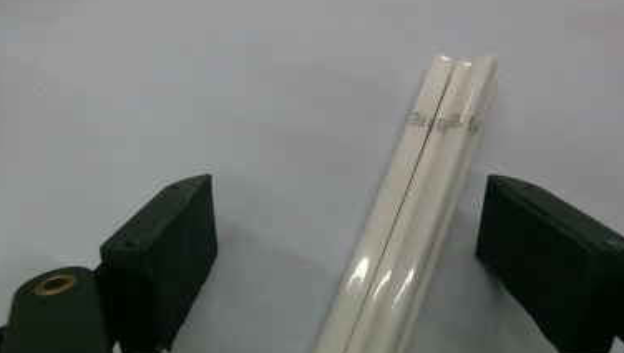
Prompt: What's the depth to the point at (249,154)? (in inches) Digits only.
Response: 4.6

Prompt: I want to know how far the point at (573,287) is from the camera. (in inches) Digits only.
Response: 2.4

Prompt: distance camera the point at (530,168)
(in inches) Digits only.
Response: 4.5

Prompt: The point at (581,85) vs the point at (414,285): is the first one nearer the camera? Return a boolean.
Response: false

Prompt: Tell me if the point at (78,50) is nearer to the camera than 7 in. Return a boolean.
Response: true

